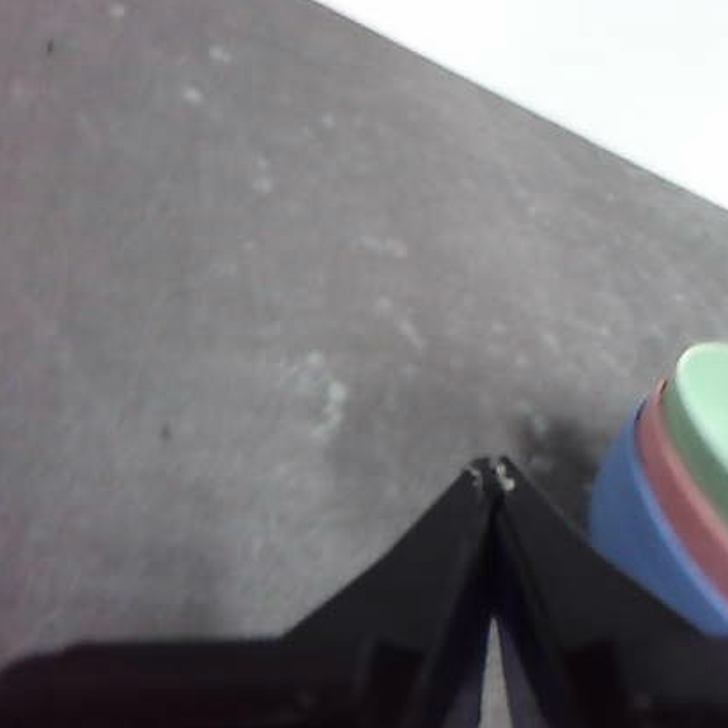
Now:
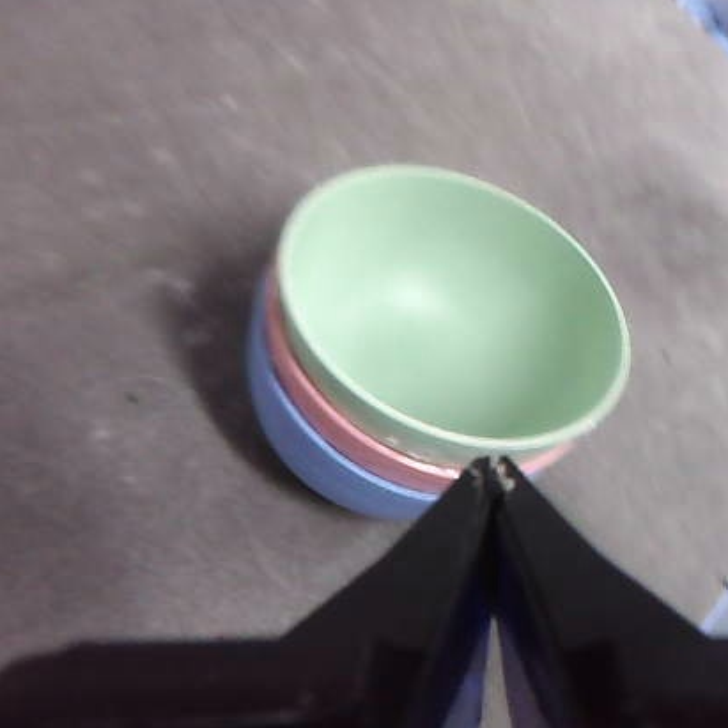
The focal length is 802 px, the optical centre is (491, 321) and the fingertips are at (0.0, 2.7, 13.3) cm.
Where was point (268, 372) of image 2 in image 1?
[633, 463]
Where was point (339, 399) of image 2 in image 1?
[709, 487]
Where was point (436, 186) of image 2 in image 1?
out of view
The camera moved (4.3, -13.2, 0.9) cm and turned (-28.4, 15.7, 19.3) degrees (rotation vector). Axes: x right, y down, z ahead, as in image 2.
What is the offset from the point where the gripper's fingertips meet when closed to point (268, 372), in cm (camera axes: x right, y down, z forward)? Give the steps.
Same point in image 1: (633, 463)
Lens distortion: small
With the camera's turn undone = (633, 463) rotated by (28.4, -15.7, -19.3) degrees = (383, 41)
Parallax in y = 41 - 372 = -331 px
Pixels from centre = 41 - 321 = -280 px
Depth = (focal length * move down - pixels from centre * move ahead) / parallax = (802 * (-13.2) - (-280) * 0.9) / (-331) = (-10586.4 - (-252)) / (-331) = -10334.4 / (-331) = 31.2 cm
Right of the camera = (x - centre x) * depth / focal length = (268 - 491) * 31.2 / 802 = -8.7 cm
Down from the camera = (y - centre y) * depth / focal length = (372 - 321) * 31.2 / 802 = 2.0 cm
Offset = (right, down, depth) - fingertips = (-8.7, 2.0, 31.2) - (0.0, 2.7, 13.3) = (-8.7, -0.7, 17.9) cm
If I closed now, would that point be between the fingertips? no
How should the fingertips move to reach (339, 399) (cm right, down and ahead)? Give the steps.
Same point in image 1: (709, 487)
Lens distortion: small
With the camera's turn undone = (709, 487) rotated by (28.4, -15.7, -19.3) degrees = (461, 41)
Parallax in y = 41 - 399 = -358 px
Pixels from centre = 41 - 321 = -280 px
Depth = (focal length * move down - pixels from centre * move ahead) / parallax = (802 * (-13.2) - (-280) * 0.9) / (-358) = (-10586.4 - (-252)) / (-358) = -10334.4 / (-358) = 28.9 cm
Right of the camera = (x - centre x) * depth / focal length = (339 - 491) * 28.9 / 802 = -5.5 cm
Down from the camera = (y - centre y) * depth / focal length = (399 - 321) * 28.9 / 802 = 2.8 cm
Offset = (right, down, depth) - fingertips = (-5.5, 2.8, 28.9) - (0.0, 2.7, 13.3) = (-5.5, 0.1, 15.6) cm
If I closed now, would that point be between the fingertips? no
